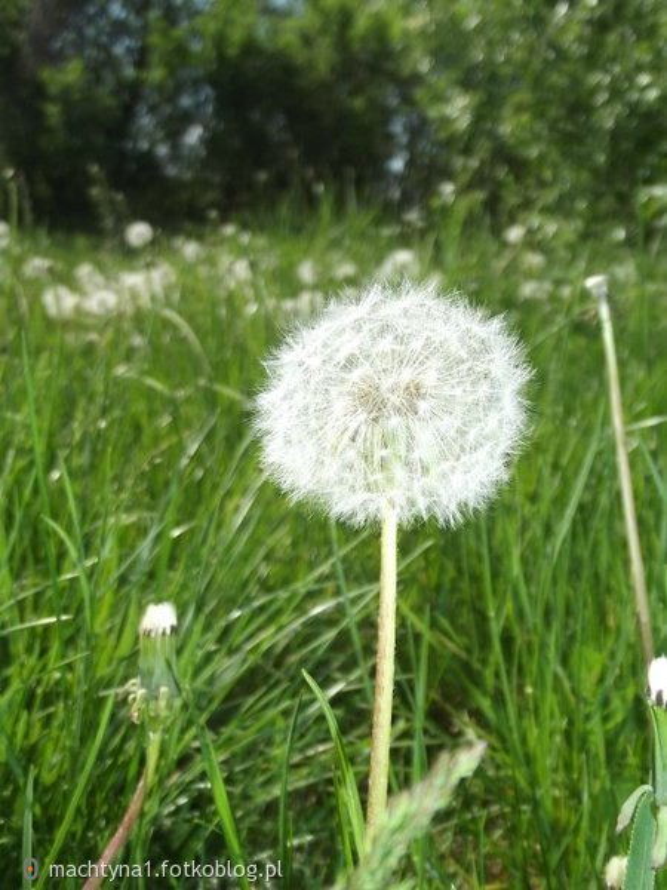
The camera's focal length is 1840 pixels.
The camera is separated from the green grass blade seen at <343, 770> by 352 mm.
The camera is separated from the thin dry stalk seen at <626, 478> by 437 mm.
The 3D distance between the green grass blade seen at <343, 770> and the thin dry stalk seen at <626, 478> comes to 121 mm.
